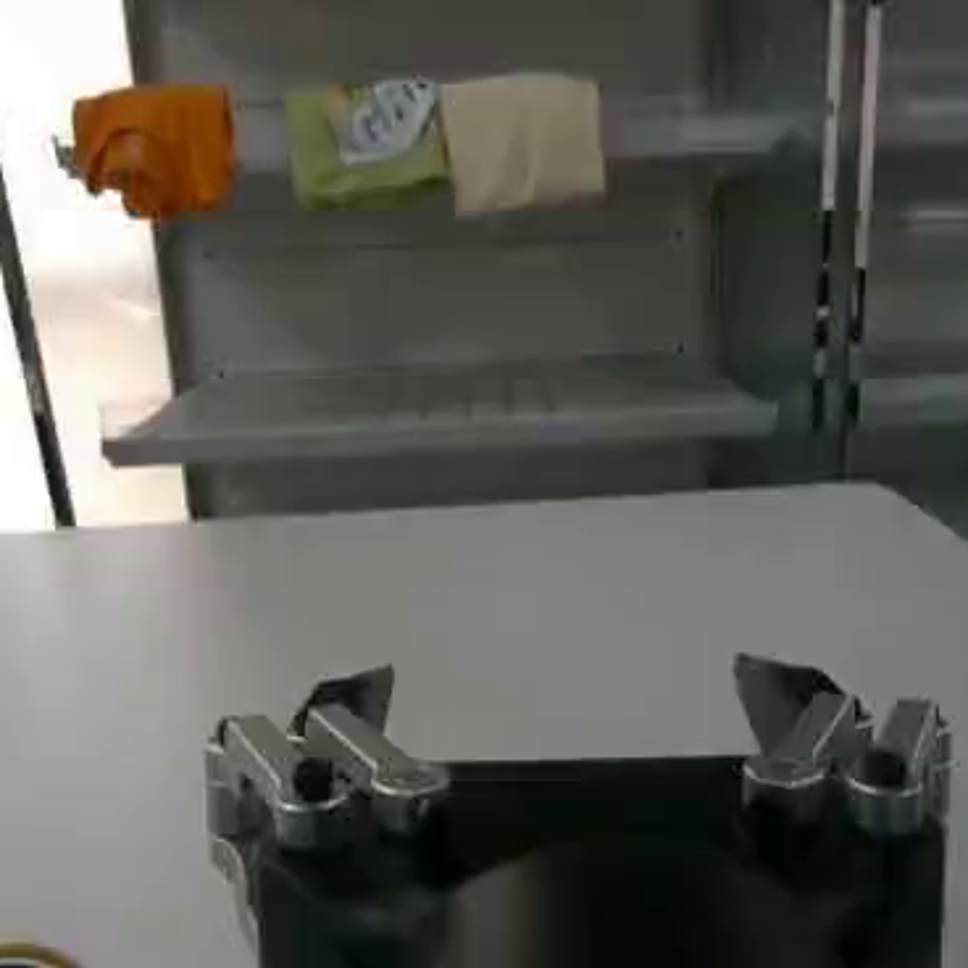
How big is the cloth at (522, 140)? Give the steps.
Actual size ~ 18.3 cm
Edge pixels: (448, 149), (597, 132)
Apparent size = sqrt((597 - 448)**2 + (149 - 132)**2) = 150 px
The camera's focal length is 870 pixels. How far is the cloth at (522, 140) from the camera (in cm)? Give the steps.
Depth = focal length * actual size / apparent size = 870 * 18.3 / 150 = 106.1 cm
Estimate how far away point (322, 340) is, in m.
1.485
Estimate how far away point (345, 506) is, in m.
1.546
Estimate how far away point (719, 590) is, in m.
0.479
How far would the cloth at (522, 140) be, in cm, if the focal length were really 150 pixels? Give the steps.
Depth = focal length * actual size / apparent size = 150 * 18.3 / 150 = 18.3 cm
